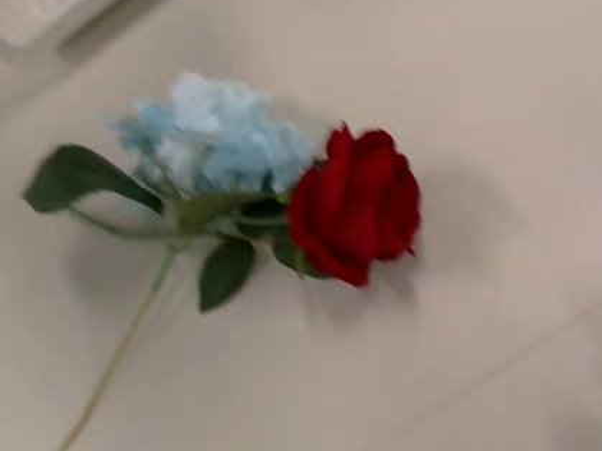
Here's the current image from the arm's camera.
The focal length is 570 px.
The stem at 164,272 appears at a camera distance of 16 inches.
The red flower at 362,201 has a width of 3 inches.
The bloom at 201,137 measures 3 inches across.
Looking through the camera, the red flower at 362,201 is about 12 inches away.
